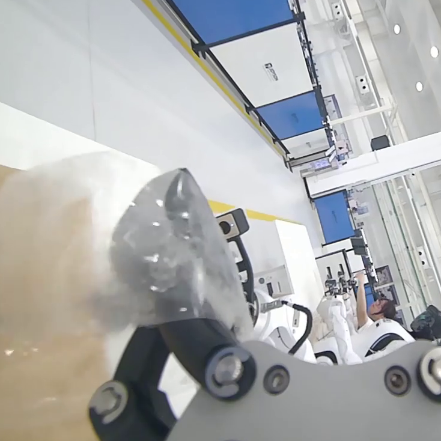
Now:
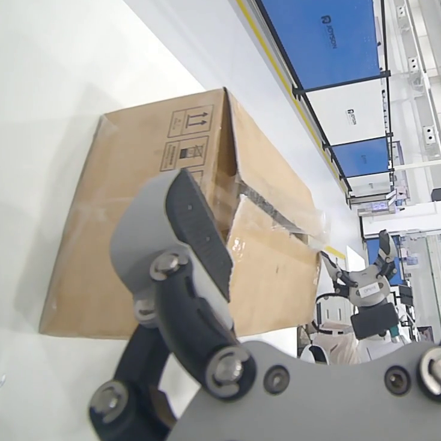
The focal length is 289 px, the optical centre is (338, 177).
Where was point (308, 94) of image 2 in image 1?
[213, 49]
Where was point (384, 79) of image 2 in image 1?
[299, 24]
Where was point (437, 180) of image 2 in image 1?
[375, 129]
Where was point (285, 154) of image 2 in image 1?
[196, 124]
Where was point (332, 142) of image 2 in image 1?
[256, 103]
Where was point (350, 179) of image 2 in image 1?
[285, 141]
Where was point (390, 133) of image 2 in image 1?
[317, 86]
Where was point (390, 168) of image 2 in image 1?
[325, 123]
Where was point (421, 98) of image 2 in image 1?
[350, 46]
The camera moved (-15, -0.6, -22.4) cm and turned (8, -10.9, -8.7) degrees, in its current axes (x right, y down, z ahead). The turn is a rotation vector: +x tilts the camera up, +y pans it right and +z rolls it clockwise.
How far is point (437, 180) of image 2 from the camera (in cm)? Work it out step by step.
In image 1: (375, 129)
Lens distortion: small
Without the rotation = (375, 129) rotated by (-8, 10.9, 8.7) degrees = (436, 179)
Parallax in x = 436 - 437 = -1 px, too small to triangulate
Estimated depth ~ 660.1 cm
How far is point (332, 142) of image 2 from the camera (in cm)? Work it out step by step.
In image 1: (256, 103)
Lens distortion: small
Without the rotation = (256, 103) rotated by (-8, 10.9, 8.7) degrees = (323, 140)
Parallax in x = 323 - 332 = -9 px, too small to triangulate
Estimated depth ~ 441.7 cm
